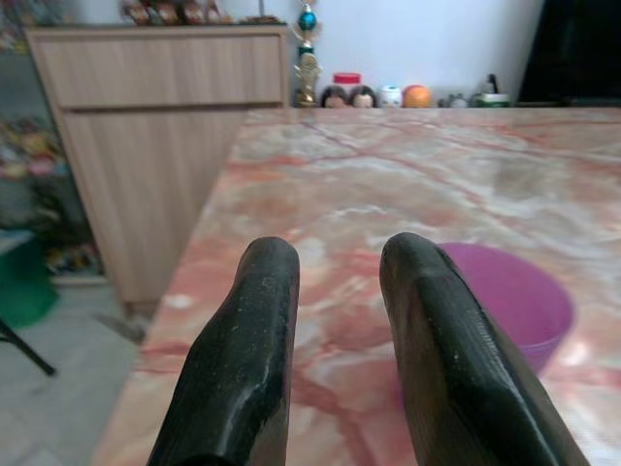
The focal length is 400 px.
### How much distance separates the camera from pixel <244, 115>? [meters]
About 0.990 m from the camera.

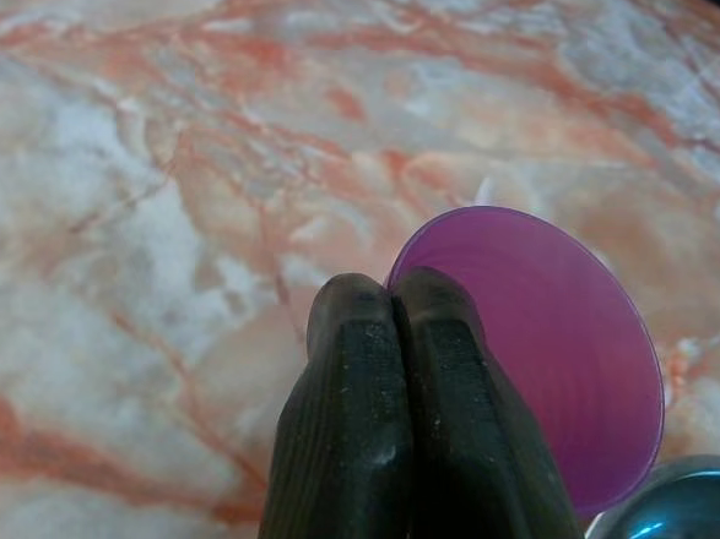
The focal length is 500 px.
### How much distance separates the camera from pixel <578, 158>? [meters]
About 0.328 m from the camera.

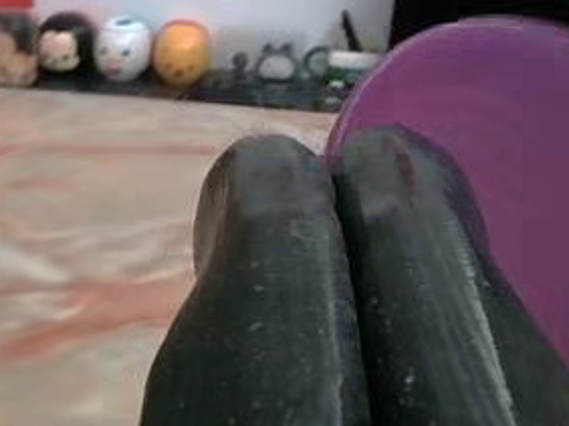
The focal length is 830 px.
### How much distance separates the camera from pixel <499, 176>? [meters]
About 0.142 m from the camera.

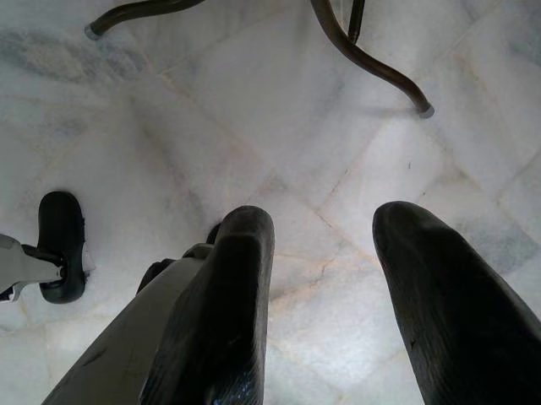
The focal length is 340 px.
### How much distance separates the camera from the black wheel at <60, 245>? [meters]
About 0.591 m from the camera.

